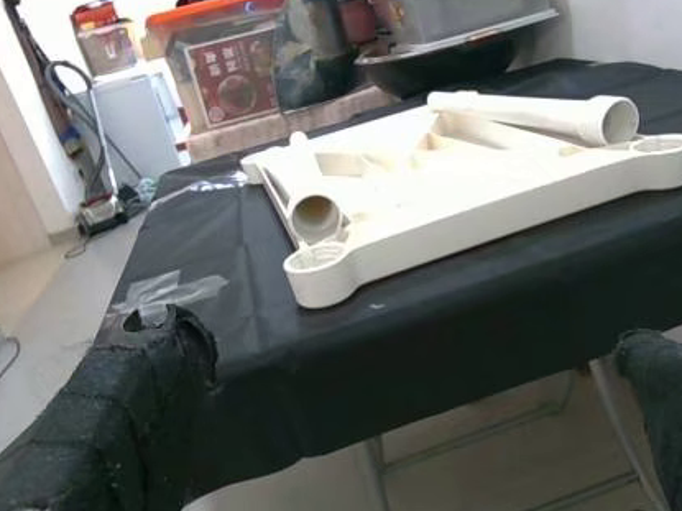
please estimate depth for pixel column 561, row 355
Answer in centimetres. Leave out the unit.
54.0
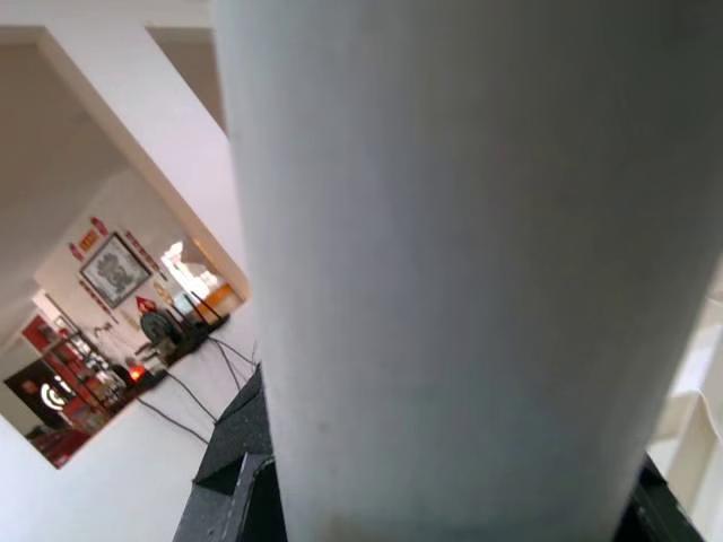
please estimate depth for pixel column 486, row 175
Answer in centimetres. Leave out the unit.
4.1
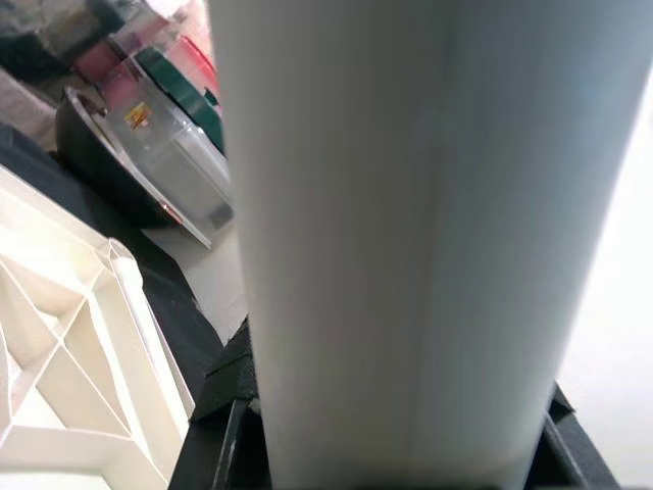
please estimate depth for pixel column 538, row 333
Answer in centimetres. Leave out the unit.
5.0
